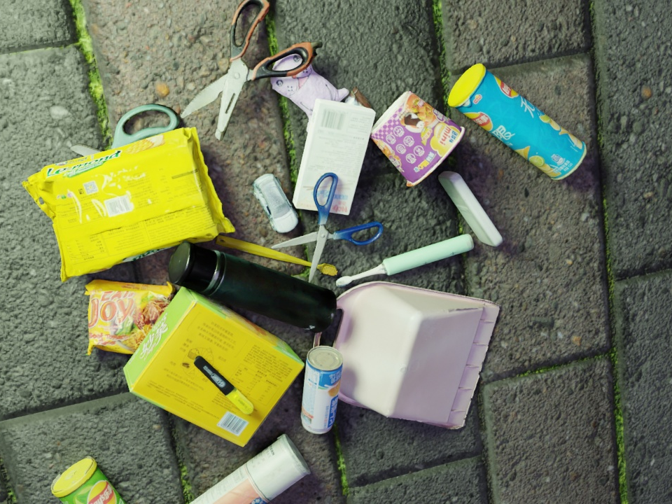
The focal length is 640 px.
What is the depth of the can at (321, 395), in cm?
96.3
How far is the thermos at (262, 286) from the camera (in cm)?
90.8
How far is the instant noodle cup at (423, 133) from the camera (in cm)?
91.6
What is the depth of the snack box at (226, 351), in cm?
91.8
